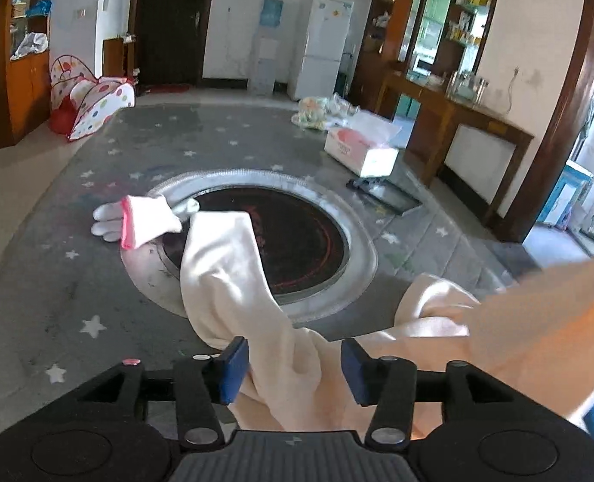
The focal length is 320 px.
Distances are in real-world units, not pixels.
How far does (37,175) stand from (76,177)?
192.8 cm

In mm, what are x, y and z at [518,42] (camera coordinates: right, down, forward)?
(1539, -1446, 1509)

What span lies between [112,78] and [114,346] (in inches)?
122.46

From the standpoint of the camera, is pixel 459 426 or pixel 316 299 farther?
pixel 316 299

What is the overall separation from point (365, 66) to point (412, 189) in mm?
3916

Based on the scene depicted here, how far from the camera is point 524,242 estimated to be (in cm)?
201.6

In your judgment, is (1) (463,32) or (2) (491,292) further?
(1) (463,32)

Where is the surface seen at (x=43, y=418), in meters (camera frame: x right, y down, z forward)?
(-0.060, 0.040, 0.048)

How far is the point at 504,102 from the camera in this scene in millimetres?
1767

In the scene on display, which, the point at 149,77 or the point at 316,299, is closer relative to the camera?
the point at 316,299

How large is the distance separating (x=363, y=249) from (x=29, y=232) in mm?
451

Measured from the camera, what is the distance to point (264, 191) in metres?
0.48

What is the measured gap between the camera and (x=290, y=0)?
3181 mm

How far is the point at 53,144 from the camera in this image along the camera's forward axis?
2039 mm

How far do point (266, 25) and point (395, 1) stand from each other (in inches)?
64.58

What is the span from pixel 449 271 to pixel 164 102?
3494mm

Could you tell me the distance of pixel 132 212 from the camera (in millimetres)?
311

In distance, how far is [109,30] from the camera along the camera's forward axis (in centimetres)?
254.3

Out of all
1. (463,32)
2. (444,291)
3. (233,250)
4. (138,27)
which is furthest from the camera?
(138,27)

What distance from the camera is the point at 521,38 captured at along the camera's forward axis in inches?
57.74

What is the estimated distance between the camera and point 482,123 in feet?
4.84

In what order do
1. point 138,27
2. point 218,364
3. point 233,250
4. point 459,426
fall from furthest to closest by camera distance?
point 138,27, point 233,250, point 218,364, point 459,426

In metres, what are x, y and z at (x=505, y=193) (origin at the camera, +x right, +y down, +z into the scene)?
(1.425, -0.358, 1.845)
